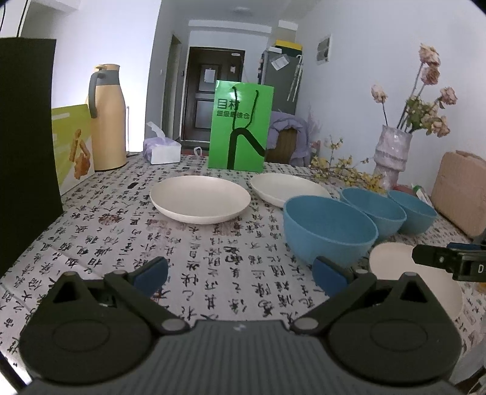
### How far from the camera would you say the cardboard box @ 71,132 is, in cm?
42.4

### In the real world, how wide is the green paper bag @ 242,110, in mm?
176

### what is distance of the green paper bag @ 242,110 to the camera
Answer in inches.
25.8

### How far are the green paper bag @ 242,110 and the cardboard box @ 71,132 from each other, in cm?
49.1

